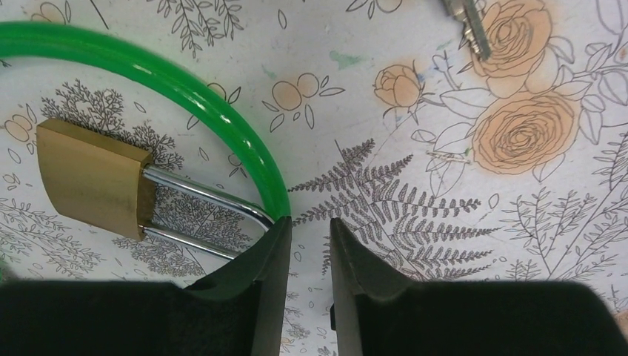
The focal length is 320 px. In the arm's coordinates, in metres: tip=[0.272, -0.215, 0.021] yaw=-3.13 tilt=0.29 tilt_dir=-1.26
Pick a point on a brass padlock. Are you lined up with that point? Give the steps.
Brass padlock: at (98, 173)
Where the gripper would land: (313, 201)
Gap right in the image ≈ -0.094 m
Gap up in the image ≈ 0.024 m
Image right, in the arm's axes = (cos(yaw), sin(yaw)) = (cos(-3.13), sin(-3.13)) = (-1.000, -0.012)
Image up, in the arm's axes = (-sin(yaw), cos(yaw)) = (0.012, -1.000)
Move = gap right * image right + gap up * image up = -0.094 * (-1.000, -0.012) + 0.024 * (0.012, -1.000) = (0.094, -0.023) m
New position = tip + move = (0.272, -0.215) + (0.094, -0.023) = (0.366, -0.238) m
Distance to move = sqrt(0.094^2 + (-0.023)^2) = 0.097 m
Lined up (within 0.02 m)? 0.097 >= 0.02, so no
